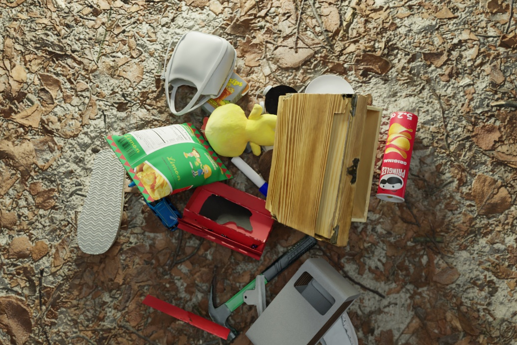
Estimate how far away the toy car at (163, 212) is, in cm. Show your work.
Edge pixels: (151, 202), (174, 230)
Real span across the line of sight ≈ 9.1 cm
Span in pixels = √((174 - 151)² + (230 - 202)²) = 36 px
Focal length ≈ 460 px
Depth = focal length × real span / span in pixels = 460 × 9.1 / 36 = 116.3 cm
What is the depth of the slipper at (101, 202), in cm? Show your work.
Edge pixels: (112, 149), (92, 254)
Real span across the line of sight ≈ 26.8 cm
Span in pixels = √((112 - 92)² + (254 - 149)²) = 107 px
Depth = focal length × real span / span in pixels = 460 × 26.8 / 107 = 115.2 cm
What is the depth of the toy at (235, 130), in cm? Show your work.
Edge pixels: (203, 130), (275, 130)
Real span across the line of sight ≈ 17.9 cm
Span in pixels = 275 - 203 = 72 px
Depth = focal length × real span / span in pixels = 460 × 17.9 / 72 = 114.4 cm
